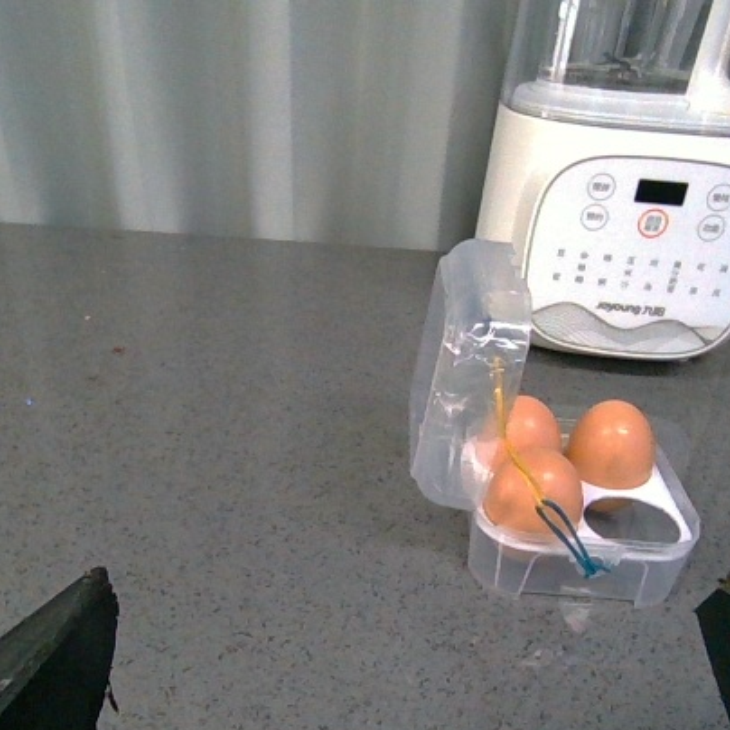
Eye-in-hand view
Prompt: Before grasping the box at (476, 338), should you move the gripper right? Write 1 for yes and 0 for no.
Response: 1

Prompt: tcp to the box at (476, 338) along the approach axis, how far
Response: 17.0 centimeters

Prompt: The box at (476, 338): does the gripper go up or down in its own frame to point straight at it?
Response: down

